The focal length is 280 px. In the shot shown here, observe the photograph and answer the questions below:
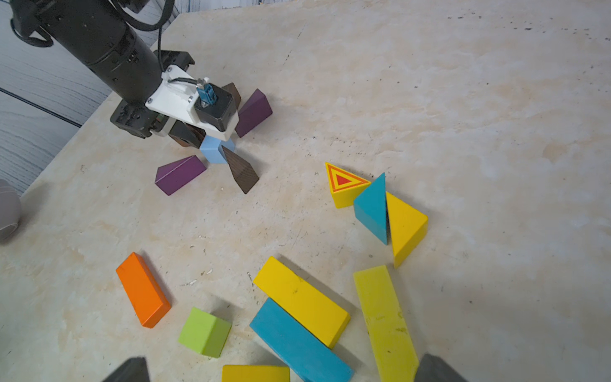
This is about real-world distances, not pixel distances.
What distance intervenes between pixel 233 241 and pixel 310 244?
89mm

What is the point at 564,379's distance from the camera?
18.5cm

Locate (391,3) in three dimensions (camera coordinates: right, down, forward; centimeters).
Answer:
(12.8, -26.3, 44.7)

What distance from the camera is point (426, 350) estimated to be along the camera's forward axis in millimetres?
211

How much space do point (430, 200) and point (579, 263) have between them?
0.346ft

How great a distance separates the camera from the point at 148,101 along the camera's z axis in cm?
28.8

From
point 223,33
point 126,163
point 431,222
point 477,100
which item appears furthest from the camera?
point 223,33

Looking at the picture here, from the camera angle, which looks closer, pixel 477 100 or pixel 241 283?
pixel 241 283

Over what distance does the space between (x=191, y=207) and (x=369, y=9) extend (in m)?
0.39

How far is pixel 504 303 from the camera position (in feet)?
0.70

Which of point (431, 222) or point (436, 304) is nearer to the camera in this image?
point (436, 304)

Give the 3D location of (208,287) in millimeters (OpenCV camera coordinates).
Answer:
(-101, 94, 282)

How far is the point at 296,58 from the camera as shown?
44.6cm

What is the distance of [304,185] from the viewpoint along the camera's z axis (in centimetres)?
31.6

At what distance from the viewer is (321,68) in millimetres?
415

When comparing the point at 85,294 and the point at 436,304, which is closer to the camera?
the point at 436,304

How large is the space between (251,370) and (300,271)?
88mm

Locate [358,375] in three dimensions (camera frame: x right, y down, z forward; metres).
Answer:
(0.040, 0.131, 0.213)

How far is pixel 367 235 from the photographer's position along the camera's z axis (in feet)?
0.88

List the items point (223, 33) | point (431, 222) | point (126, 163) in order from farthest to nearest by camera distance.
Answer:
1. point (223, 33)
2. point (126, 163)
3. point (431, 222)

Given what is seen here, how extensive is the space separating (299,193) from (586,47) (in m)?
0.32

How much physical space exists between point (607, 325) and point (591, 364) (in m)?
0.03

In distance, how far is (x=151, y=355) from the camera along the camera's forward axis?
26.0 centimetres
